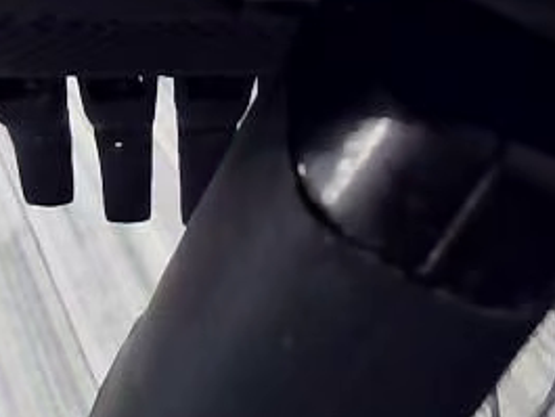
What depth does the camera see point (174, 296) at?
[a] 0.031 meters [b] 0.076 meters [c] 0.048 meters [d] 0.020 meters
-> b
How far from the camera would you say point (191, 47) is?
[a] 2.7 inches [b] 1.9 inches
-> a
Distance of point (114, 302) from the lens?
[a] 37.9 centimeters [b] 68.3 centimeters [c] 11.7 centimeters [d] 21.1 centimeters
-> b
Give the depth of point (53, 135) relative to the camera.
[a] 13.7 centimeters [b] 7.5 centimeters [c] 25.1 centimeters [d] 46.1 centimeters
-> a
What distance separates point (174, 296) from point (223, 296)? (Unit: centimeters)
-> 1.2 centimeters
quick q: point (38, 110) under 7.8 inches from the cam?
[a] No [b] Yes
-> b
